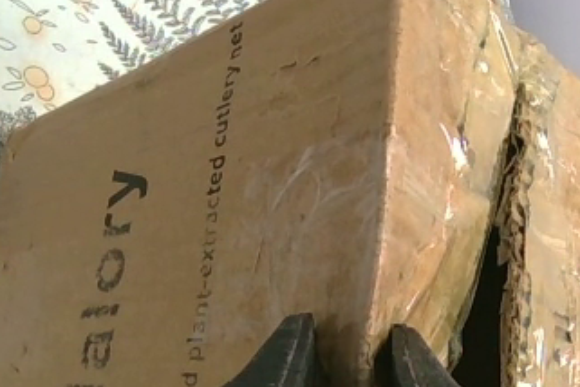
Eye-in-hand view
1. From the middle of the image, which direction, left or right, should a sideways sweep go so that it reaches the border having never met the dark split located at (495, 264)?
left
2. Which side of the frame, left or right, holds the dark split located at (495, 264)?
right
